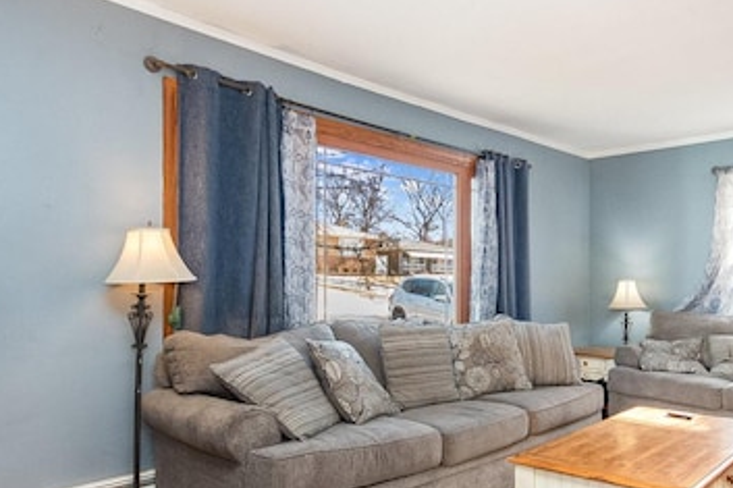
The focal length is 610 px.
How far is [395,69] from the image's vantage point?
388 cm

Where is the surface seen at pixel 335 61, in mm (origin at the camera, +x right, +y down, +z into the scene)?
(-155, -1083, 3797)

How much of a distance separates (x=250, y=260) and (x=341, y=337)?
64 centimetres

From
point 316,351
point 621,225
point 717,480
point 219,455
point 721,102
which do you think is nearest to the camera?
point 717,480

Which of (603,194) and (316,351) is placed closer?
(316,351)

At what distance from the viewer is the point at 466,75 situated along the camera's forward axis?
155 inches

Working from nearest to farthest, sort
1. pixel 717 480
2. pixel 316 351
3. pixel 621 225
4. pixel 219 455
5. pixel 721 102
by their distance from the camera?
1. pixel 717 480
2. pixel 219 455
3. pixel 316 351
4. pixel 721 102
5. pixel 621 225

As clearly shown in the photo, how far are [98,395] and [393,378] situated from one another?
54.2 inches

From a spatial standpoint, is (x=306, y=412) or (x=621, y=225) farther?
(x=621, y=225)

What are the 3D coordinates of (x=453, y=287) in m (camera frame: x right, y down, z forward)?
(0.70, 0.34, 4.70)

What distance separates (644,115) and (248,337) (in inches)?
133

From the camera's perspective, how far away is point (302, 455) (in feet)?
7.63

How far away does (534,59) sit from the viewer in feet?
11.7

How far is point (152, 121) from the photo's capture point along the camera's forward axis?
324 cm

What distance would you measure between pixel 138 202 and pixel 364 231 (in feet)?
4.77

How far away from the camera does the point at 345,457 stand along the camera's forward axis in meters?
2.43

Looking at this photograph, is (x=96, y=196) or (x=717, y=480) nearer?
(x=717, y=480)

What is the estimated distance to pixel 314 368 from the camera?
2.95 meters

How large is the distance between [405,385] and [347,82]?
1.97 m

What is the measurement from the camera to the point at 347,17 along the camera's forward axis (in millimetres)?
3174

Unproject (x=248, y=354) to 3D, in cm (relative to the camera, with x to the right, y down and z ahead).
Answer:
(-50, 49, 283)

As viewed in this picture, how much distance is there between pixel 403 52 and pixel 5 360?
245cm

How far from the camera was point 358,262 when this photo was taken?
4109 mm
